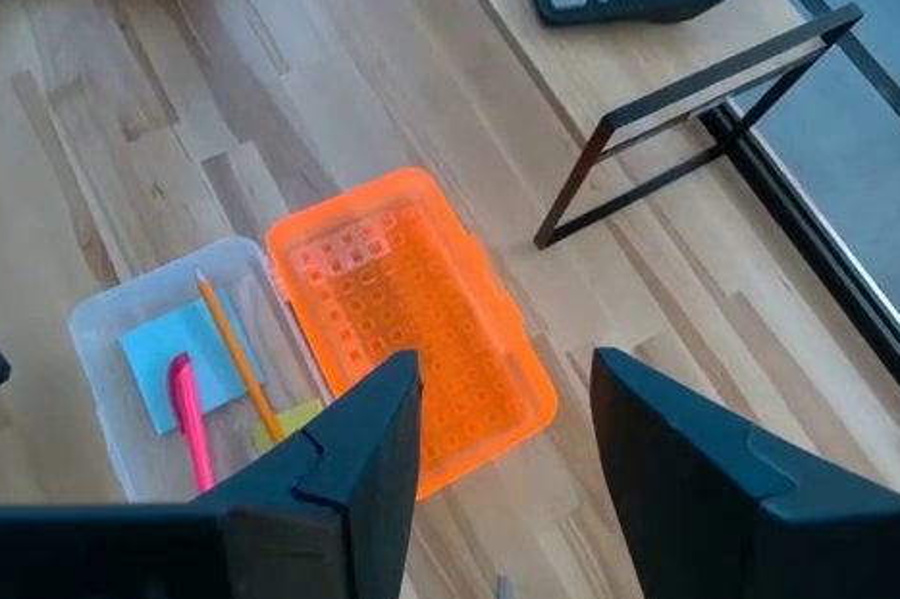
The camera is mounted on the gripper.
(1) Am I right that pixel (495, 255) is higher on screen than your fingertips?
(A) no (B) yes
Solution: B
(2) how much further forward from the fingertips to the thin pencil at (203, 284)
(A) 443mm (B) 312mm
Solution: B
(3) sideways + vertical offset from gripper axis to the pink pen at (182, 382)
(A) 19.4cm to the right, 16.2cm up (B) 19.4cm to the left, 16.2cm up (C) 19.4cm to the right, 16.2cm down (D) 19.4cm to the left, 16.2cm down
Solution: D
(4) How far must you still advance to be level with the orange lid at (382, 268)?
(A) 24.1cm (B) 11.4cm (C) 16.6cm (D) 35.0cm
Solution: D
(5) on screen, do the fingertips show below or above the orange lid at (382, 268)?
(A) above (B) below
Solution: B
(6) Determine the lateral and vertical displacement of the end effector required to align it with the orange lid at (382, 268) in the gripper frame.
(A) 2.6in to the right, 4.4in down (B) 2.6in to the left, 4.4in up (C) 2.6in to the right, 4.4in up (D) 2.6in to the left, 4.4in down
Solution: D
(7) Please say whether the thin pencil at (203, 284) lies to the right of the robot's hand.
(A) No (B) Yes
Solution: A
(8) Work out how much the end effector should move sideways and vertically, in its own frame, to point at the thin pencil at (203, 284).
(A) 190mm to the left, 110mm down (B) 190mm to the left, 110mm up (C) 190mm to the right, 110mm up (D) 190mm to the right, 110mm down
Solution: A
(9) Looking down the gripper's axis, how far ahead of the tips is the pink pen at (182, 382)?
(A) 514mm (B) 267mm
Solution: B
